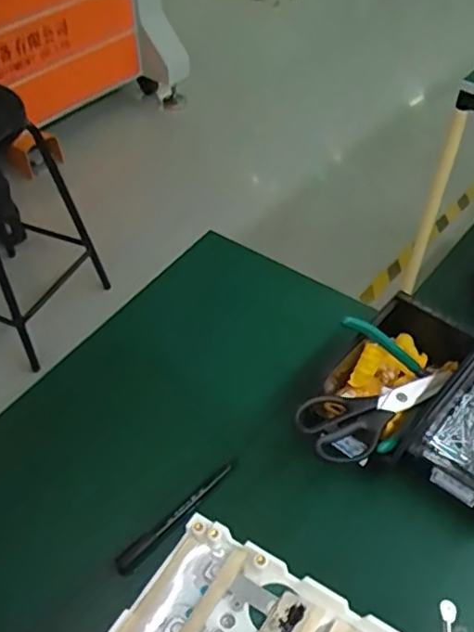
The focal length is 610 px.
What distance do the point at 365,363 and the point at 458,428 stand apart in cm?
11.6

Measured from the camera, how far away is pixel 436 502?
559 mm

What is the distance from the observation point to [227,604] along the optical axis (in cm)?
35.7

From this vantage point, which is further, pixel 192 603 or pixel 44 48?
pixel 44 48

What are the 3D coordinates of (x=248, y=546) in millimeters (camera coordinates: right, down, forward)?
(7, 146, 372)

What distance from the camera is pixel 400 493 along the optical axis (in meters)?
0.568

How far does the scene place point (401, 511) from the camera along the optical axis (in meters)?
0.563

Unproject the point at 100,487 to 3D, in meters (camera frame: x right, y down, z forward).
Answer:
(-0.151, 0.191, 0.657)

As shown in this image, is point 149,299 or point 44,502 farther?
point 149,299

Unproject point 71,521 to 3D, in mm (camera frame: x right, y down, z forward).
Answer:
(-182, 227, 652)

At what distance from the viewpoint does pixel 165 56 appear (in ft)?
8.233

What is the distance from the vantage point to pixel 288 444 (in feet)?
1.917

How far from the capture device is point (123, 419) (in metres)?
0.663

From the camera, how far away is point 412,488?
56.7 cm

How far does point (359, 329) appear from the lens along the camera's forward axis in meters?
0.596

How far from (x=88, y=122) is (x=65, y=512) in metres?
2.073

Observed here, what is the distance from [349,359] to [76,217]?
4.115 feet

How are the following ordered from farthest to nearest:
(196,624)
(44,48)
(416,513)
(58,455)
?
(44,48), (58,455), (416,513), (196,624)

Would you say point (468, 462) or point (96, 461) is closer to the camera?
point (468, 462)

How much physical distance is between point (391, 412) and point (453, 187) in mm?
1867

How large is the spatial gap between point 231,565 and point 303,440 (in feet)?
0.749

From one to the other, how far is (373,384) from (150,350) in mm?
252

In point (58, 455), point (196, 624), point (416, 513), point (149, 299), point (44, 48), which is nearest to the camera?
point (196, 624)
